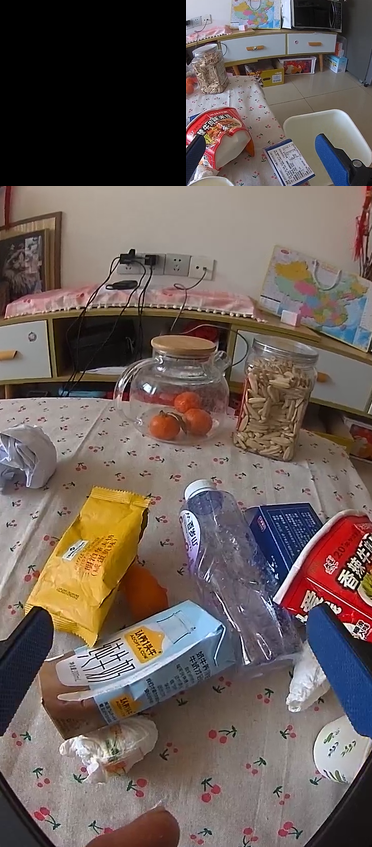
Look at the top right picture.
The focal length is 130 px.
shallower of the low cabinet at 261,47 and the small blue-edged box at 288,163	the small blue-edged box
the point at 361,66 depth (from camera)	105.8cm
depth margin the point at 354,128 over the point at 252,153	12.4cm
